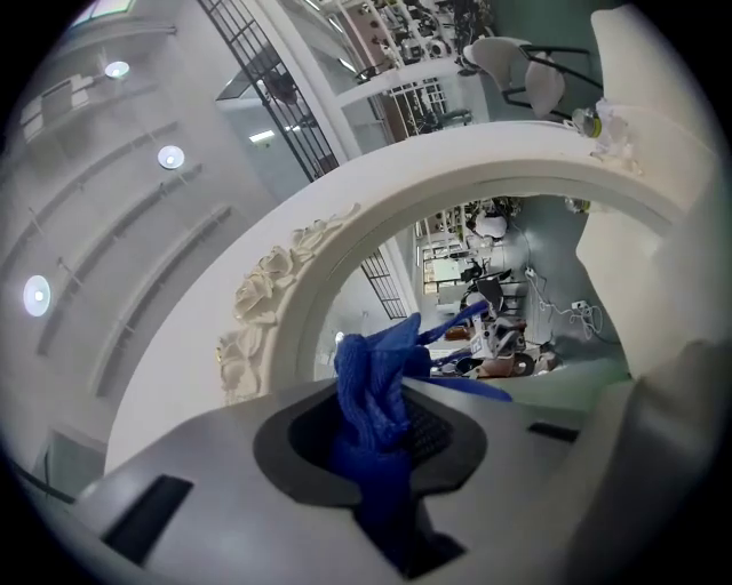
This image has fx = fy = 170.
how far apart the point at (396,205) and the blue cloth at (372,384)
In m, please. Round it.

0.23 metres

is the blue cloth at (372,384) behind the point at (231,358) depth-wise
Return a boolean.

False

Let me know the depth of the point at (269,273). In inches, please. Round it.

7 inches

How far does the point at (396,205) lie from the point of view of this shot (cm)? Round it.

23 centimetres

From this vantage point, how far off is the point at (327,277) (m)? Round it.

0.20 metres

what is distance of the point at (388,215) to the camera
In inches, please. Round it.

9 inches

